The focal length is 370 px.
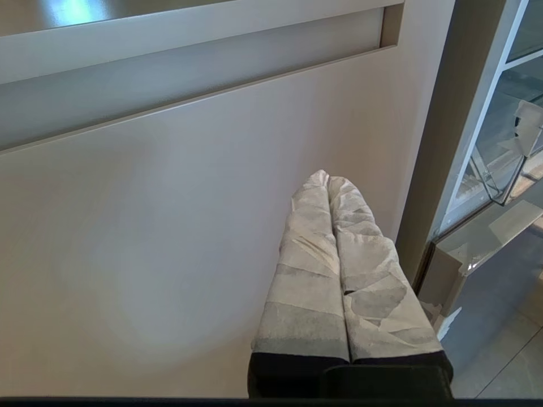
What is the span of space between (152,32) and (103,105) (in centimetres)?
4.9

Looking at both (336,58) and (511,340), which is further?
(511,340)

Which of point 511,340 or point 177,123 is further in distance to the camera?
point 511,340

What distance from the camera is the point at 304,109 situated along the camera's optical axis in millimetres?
273

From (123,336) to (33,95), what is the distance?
0.189 m

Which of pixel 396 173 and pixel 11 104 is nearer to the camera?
pixel 11 104

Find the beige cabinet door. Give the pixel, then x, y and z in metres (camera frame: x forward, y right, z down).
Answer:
(130, 237), at (0.250, -0.092, 0.022)

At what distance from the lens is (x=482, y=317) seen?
2.421ft

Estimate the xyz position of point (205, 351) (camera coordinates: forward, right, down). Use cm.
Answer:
(37.5, -6.6, 14.8)

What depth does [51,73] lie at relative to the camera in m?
0.179

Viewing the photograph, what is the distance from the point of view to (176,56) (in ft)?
0.702

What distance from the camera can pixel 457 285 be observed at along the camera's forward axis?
48.5cm

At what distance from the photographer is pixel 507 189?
554 mm

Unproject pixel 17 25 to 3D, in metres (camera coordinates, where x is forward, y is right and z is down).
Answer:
(0.169, -0.110, -0.077)

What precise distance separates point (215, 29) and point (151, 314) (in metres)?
0.216

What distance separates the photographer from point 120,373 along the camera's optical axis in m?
0.318

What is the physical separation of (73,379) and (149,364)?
61 millimetres

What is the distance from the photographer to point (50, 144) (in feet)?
0.640
